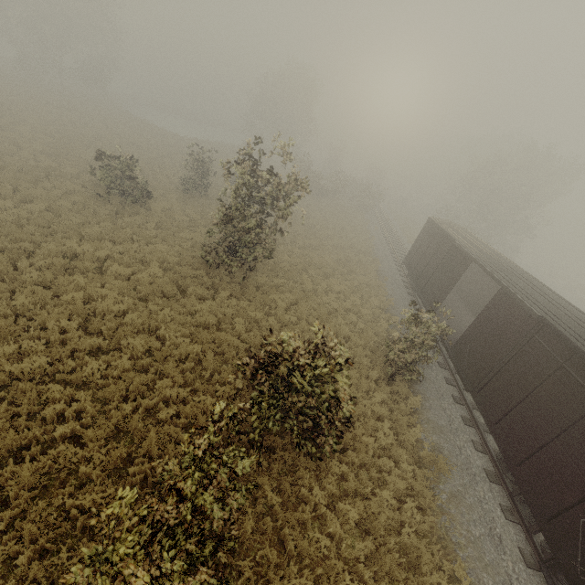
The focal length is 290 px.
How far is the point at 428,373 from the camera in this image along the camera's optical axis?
1324cm

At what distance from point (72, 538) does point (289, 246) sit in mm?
17826

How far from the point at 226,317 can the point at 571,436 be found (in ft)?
35.8

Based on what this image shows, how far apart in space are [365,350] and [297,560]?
27.7 feet

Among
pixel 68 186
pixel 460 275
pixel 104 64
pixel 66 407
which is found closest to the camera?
pixel 66 407

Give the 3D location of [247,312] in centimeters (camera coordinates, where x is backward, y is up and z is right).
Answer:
(-1285, -86, -199)

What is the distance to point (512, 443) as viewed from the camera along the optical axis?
849 cm

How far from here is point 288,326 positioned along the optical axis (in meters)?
12.9

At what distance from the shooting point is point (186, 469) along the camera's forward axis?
14.6 ft

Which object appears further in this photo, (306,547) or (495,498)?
(495,498)

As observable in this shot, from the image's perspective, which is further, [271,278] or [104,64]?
[104,64]

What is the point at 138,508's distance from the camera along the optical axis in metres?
6.27

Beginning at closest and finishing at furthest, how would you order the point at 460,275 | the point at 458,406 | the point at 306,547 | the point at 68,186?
the point at 306,547 → the point at 458,406 → the point at 460,275 → the point at 68,186

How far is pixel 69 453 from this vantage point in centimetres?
620

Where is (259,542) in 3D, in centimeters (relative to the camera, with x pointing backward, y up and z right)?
(-649, -555, -74)

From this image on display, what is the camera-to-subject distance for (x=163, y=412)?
7734 millimetres

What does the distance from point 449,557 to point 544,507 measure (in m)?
2.62

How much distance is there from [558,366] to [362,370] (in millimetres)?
5977

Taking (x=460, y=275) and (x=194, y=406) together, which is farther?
(x=460, y=275)

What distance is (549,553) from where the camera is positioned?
7.12 m
